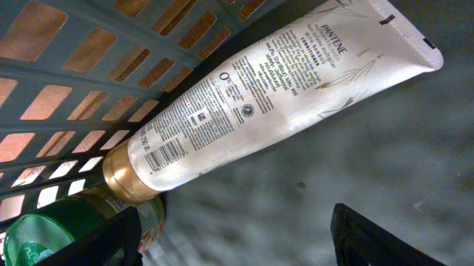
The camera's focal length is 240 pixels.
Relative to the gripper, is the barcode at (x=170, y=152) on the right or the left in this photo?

left

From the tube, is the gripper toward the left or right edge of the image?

left

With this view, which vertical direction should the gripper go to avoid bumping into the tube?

down

